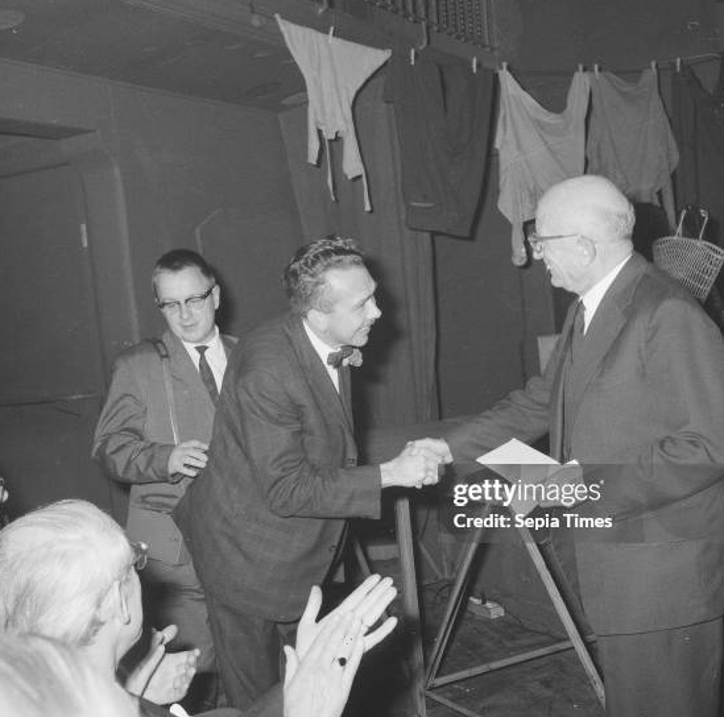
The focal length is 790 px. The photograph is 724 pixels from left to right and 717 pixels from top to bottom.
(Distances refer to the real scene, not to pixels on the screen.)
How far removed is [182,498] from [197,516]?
206mm

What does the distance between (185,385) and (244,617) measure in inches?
38.2

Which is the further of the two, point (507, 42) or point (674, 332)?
point (507, 42)

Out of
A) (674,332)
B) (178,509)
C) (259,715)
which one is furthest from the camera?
(178,509)

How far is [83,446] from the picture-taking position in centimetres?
509

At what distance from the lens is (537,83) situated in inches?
275

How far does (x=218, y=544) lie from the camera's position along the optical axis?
104 inches

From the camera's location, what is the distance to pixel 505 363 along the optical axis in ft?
23.8

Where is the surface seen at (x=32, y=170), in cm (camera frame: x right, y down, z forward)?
(-211, -120, 508)

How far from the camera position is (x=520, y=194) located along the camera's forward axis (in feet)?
19.8

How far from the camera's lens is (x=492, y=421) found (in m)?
3.11

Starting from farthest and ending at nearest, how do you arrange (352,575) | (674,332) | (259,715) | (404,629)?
(352,575) → (404,629) → (674,332) → (259,715)

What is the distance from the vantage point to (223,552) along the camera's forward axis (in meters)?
2.64

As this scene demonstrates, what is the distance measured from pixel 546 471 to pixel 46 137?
12.7 ft

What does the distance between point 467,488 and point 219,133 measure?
10.6ft

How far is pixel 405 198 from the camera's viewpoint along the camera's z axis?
17.3 ft

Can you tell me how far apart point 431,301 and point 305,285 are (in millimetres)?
3178

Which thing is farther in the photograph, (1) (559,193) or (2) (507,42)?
(2) (507,42)

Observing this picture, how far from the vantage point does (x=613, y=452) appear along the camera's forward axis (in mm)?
2193

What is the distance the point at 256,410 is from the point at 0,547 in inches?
41.3

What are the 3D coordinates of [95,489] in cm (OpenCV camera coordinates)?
(-171, 84, 507)

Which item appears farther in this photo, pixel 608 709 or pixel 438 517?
pixel 438 517

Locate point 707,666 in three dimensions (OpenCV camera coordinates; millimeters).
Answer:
(998, 889, 2268)
